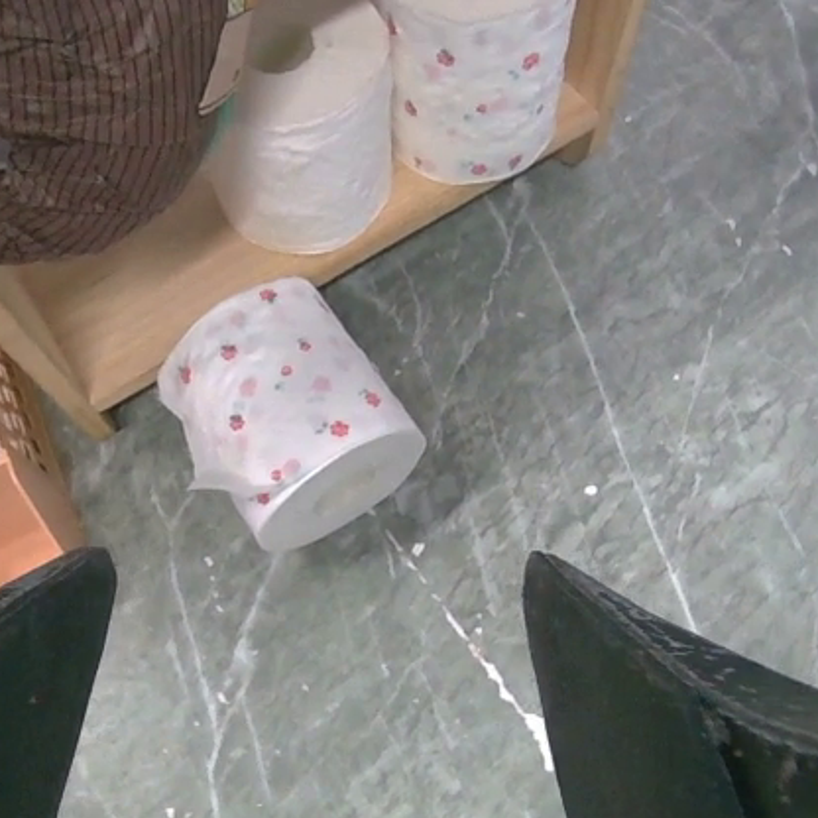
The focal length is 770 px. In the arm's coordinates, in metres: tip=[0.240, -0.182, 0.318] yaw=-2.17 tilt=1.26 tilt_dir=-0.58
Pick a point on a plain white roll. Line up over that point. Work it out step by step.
Plain white roll: at (301, 158)
Where the gripper would land: (387, 718)
Error right in the picture: about -0.037 m
Error up in the picture: about 0.265 m
Picture right, in the arm's axes = (cos(yaw), sin(yaw)) = (cos(-2.17), sin(-2.17)) = (-0.564, -0.826)
Picture up, in the arm's axes = (-sin(yaw), cos(yaw)) = (0.826, -0.564)
Move = error right * picture right + error up * picture up = -0.037 * (-0.564, -0.826) + 0.265 * (0.826, -0.564) = (0.240, -0.119) m
Goal = tip + move = (0.240, -0.182) + (0.240, -0.119) = (0.480, -0.301) m
Length of the move = sqrt(0.240^2 + (-0.119)^2) = 0.268 m
Lined up before the move (within 0.02 m)? 0.268 >= 0.02, so no
